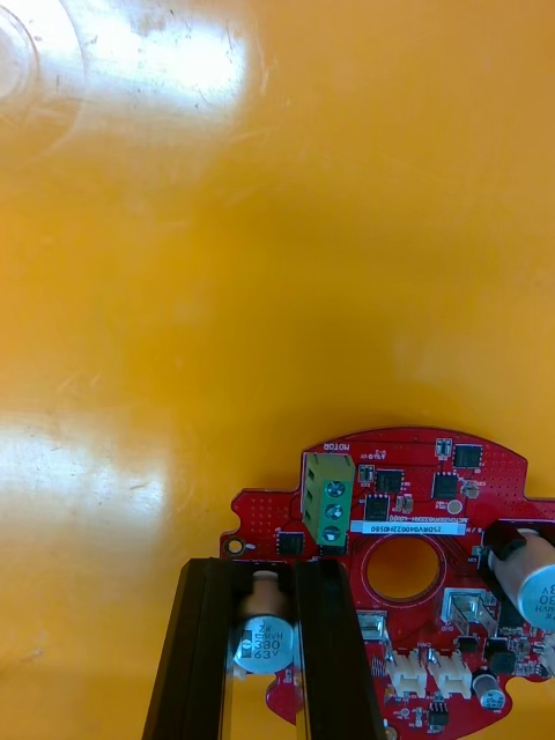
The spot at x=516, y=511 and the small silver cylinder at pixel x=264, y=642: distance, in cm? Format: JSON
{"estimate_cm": 6.8}
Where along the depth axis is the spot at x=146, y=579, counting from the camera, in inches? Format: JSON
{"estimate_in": 5.3}
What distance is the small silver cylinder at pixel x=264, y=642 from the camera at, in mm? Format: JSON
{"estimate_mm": 94}
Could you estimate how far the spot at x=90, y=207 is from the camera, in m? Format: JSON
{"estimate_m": 0.098}
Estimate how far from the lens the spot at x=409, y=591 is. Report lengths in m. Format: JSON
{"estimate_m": 0.117}
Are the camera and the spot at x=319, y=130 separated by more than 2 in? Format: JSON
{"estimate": true}
